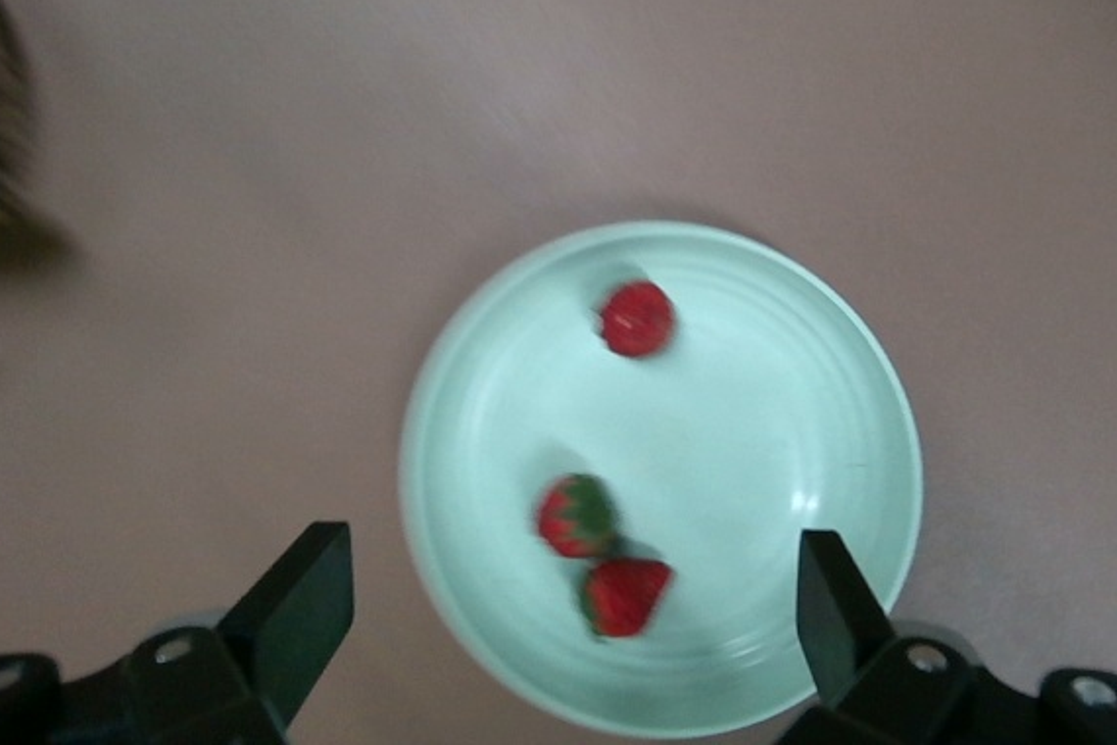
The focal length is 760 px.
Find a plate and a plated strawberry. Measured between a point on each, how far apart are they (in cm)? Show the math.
Plate: pixel (763, 430), depth ≈ 31.0 cm
Plated strawberry: pixel (637, 314), depth ≈ 29.1 cm
Difference in the image plane ≈ 7.0 cm
Depth difference = 31.0 - 29.1 = 1.9 cm
Distance = sqrt(difference in the image plane^2 + depth difference^2) = sqrt(7.0^2 + 1.9^2) = 7.3 cm
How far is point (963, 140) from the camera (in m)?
0.31
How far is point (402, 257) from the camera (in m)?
0.32
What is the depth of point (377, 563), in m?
0.33
